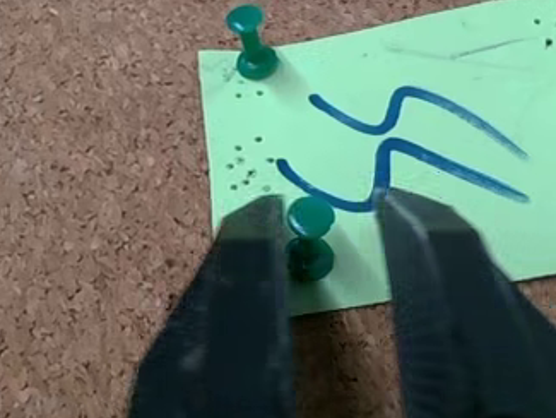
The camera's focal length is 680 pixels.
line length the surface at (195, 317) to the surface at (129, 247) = 4cm
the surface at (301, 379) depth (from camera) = 10cm
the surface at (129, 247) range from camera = 11cm
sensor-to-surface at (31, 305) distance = 11cm
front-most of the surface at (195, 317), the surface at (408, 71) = The surface at (195, 317)
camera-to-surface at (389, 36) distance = 13cm
